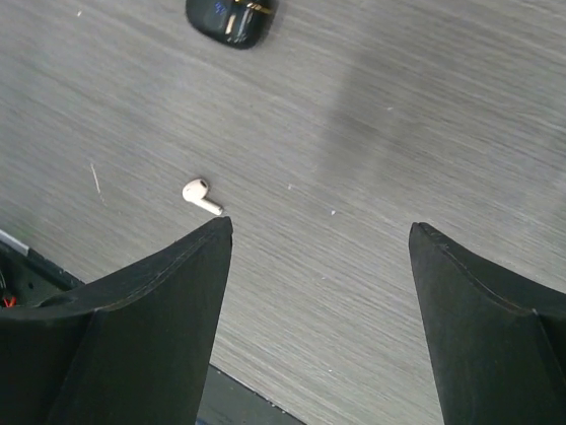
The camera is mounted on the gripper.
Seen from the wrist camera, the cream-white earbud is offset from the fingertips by 0.091 m left.
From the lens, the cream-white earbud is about 0.283 m away.
